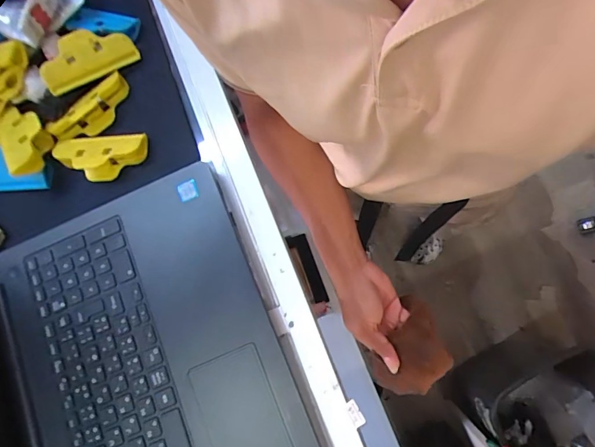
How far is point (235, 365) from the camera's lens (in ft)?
1.172

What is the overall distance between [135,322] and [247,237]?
0.426 feet

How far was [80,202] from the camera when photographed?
1.377 feet

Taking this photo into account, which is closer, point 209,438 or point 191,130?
point 209,438

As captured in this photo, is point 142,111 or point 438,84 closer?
point 438,84

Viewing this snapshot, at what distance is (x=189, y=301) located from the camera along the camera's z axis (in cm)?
37.9

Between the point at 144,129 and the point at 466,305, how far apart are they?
1234 millimetres

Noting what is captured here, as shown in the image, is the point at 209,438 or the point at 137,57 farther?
the point at 137,57

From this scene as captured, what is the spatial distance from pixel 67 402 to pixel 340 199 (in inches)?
14.21

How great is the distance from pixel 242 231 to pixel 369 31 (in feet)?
0.744

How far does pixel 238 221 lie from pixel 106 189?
0.149m

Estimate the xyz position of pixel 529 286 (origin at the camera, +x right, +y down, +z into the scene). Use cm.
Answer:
(77.3, 21.0, 133.8)

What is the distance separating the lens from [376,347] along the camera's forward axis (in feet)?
1.624

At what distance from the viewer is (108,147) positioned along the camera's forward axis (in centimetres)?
40.9

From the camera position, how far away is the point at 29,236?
1.331ft

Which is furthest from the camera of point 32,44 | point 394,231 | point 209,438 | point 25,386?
point 394,231

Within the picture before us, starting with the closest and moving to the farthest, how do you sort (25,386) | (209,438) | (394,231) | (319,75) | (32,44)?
1. (319,75)
2. (209,438)
3. (25,386)
4. (32,44)
5. (394,231)

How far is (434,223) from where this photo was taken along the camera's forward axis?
0.685m

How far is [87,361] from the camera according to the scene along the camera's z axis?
0.373m

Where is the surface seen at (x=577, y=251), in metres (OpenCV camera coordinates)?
(0.921, 0.091, 1.321)

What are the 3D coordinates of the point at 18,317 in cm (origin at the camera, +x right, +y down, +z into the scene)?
(-27.0, 9.1, 38.9)

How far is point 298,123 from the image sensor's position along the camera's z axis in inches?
13.91

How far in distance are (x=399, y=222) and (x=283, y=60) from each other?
1.167 metres
